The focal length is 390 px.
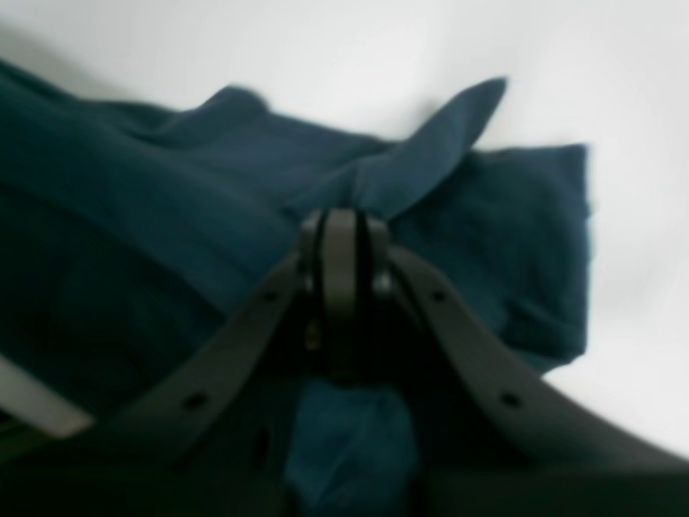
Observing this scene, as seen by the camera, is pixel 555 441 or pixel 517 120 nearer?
pixel 555 441

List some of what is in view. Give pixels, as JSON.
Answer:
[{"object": "T-shirt", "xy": [110, 238]}]

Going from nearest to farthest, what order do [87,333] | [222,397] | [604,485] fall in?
[604,485], [222,397], [87,333]

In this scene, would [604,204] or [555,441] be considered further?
[604,204]

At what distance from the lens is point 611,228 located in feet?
0.747

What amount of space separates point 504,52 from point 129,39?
0.217 metres

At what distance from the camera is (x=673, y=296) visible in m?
0.226

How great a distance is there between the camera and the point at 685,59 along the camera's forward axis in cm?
22.4

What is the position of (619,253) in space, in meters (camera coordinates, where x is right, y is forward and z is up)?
(0.163, 0.228, 0.003)

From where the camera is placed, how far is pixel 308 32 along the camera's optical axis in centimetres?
22.5

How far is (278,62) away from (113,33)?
97 millimetres

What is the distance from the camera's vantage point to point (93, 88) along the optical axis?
228mm

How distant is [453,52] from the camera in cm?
22.5

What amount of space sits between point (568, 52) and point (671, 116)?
0.236 feet

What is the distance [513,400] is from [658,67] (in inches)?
10.58

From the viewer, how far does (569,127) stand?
227 millimetres

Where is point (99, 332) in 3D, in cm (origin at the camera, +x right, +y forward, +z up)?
(-12.0, 19.6, -3.6)

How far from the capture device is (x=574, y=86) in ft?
0.747
